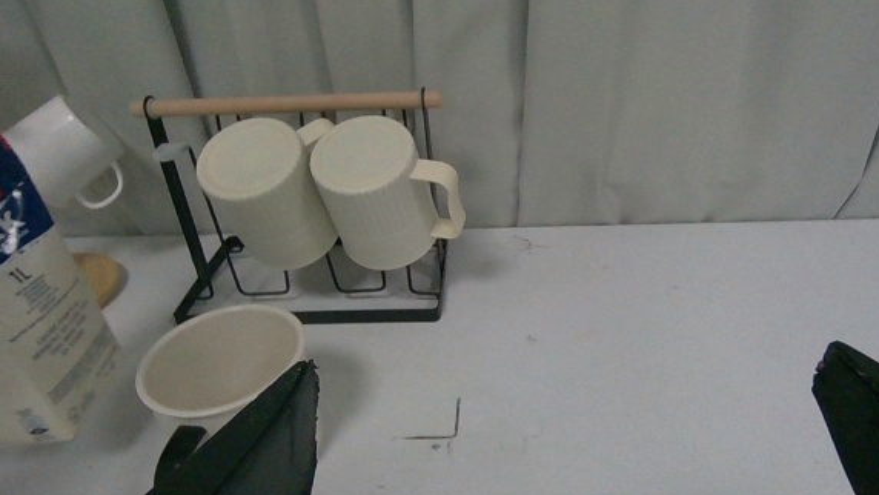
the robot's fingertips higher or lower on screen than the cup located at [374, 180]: lower
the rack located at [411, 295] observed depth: 535mm
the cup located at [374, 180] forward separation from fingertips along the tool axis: 298mm
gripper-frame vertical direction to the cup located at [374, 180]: down
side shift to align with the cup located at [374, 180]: 89mm left
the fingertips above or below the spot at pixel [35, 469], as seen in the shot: above
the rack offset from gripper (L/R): 80mm left
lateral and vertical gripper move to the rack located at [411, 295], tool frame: 80mm left, 250mm down
